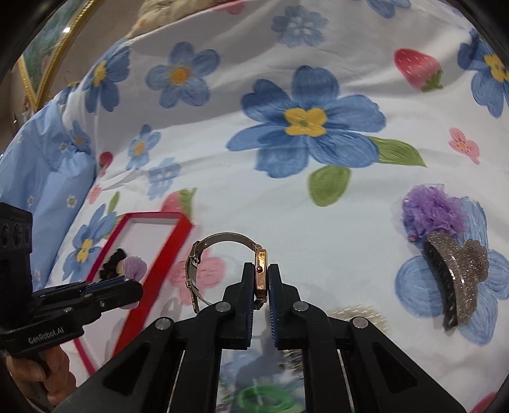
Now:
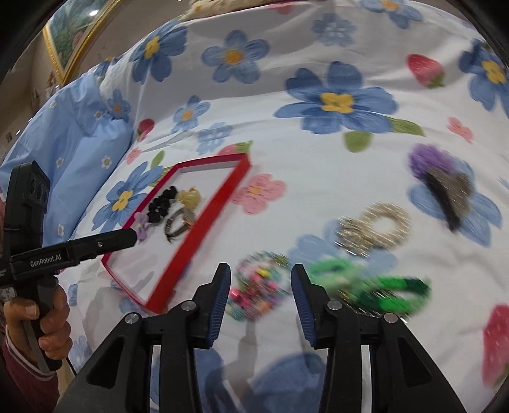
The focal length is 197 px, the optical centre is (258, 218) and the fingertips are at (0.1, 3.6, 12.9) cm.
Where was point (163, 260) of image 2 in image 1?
[115, 331]
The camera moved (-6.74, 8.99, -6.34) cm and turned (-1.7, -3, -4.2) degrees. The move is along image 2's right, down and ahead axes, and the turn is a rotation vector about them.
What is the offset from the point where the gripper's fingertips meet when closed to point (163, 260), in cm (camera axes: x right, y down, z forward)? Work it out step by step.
Same point in image 1: (115, 331)
Lens distortion: too large to triangulate
Depth ≈ 26.4 cm
Right of the camera ≈ -14.3 cm
Down from the camera ≈ 6.3 cm
From the fingertips = (right, down, depth) - fingertips = (-14.3, 6.3, 26.4) - (0.1, 3.6, 12.9) = (-14.4, 2.7, 13.5) cm
Would the fingertips close on that exact spot? no
